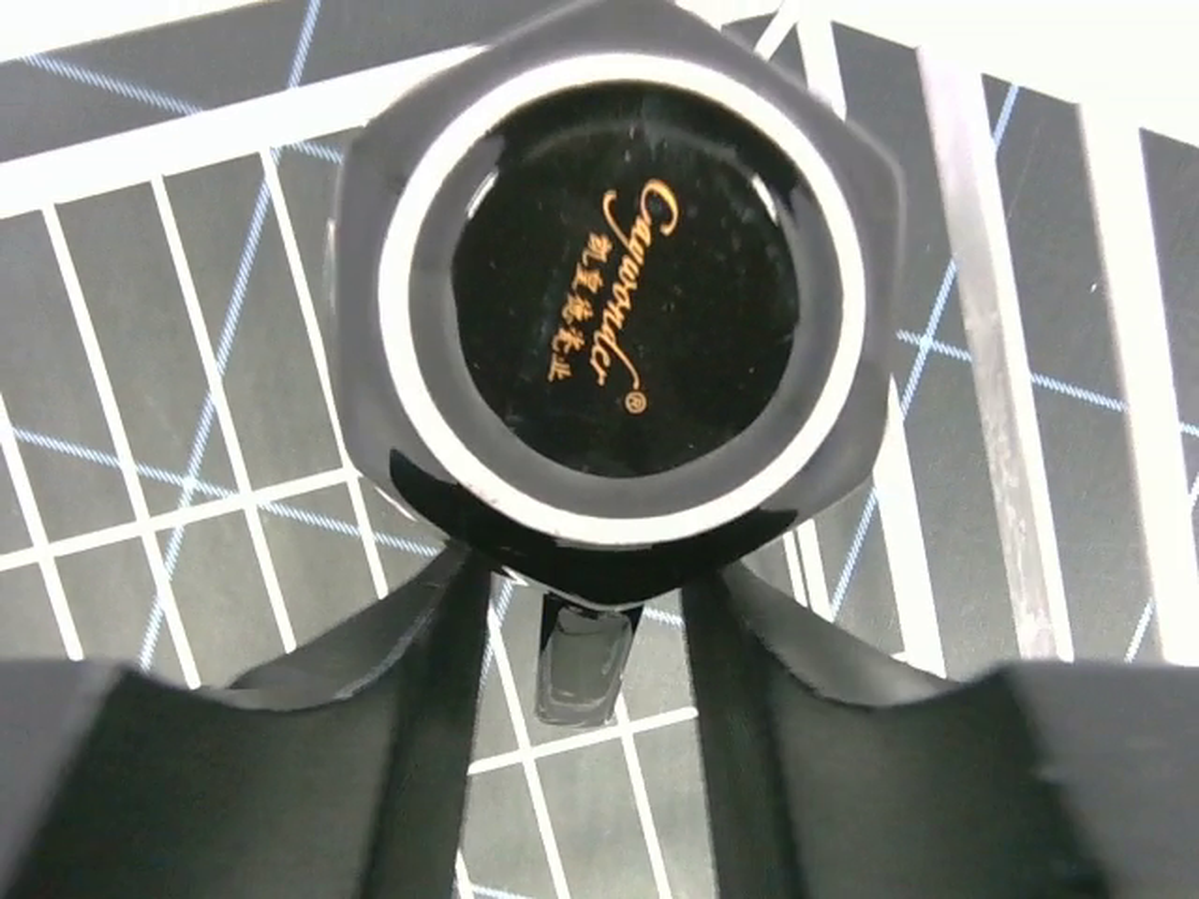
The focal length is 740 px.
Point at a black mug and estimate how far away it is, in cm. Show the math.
Location: (613, 248)
Edge pixels: (402, 502), (825, 107)
Size in the image = sqrt((825 - 402)^2 + (502 - 107)^2) = 579 px
True size ≈ 6.1 cm
Distance = focal length * true size / size in the image = 740 * 6.1 / 579 = 7.8 cm
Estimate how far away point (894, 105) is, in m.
0.223
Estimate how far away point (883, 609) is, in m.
0.240
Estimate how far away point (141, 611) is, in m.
0.229
